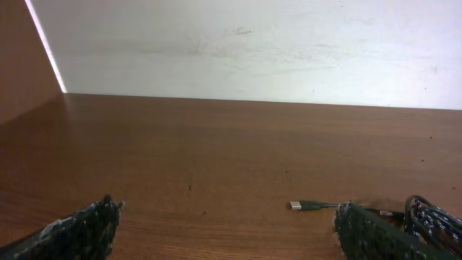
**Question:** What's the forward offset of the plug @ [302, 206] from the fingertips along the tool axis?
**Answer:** 17.0 centimetres

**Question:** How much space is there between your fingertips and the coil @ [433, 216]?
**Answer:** 31.1 centimetres

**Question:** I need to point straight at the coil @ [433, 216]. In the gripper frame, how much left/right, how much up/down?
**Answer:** right: 24.2 centimetres / down: 14.2 centimetres

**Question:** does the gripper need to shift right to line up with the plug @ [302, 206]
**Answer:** yes

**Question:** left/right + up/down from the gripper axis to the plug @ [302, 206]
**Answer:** right: 9.7 centimetres / down: 16.1 centimetres

